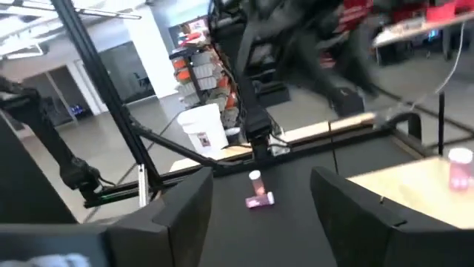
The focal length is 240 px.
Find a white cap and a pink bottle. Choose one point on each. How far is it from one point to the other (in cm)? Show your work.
White cap: at (254, 175), depth: about 58.6 cm
Pink bottle: at (460, 155), depth: about 37.2 cm
Difference across the image: about 31.7 cm
Depth difference = 58.6 - 37.2 = 21.4 cm
Total distance = sqrt(difference across the image^2 + depth difference^2) = sqrt(31.7^2 + 21.4^2) = 38.2 cm
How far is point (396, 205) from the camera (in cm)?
6.8
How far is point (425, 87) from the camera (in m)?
2.831
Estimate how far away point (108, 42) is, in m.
5.105
